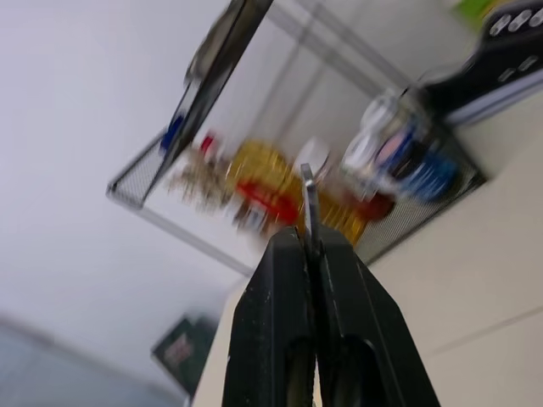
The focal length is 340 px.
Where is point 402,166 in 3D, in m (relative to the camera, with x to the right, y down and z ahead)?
(0.150, -0.041, 0.368)

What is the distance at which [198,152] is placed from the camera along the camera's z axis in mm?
500

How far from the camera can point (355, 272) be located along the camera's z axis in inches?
2.80

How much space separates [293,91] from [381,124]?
0.208 metres

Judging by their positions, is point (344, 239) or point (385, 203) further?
point (385, 203)

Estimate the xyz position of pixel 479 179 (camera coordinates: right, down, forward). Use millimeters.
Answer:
(222, -25, 345)

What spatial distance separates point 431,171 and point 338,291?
1.134 ft

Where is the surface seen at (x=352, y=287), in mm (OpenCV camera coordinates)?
(17, 17, 68)

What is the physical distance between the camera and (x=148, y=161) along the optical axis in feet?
1.682

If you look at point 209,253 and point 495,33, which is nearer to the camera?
point 495,33

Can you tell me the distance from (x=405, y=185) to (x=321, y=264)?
0.339m

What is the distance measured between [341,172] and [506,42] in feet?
0.723

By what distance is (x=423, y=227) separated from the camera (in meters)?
0.390

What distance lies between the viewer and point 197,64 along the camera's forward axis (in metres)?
0.417

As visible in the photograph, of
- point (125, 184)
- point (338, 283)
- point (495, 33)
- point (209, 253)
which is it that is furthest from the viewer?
point (209, 253)

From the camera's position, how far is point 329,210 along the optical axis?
491 millimetres

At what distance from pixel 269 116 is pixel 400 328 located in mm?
583

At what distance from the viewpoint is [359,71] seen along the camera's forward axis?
0.541 m

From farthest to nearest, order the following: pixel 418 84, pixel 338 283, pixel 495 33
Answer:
pixel 418 84
pixel 495 33
pixel 338 283

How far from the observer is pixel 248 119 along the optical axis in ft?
2.054

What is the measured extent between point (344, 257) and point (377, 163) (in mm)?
346

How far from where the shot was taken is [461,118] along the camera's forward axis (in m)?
0.411
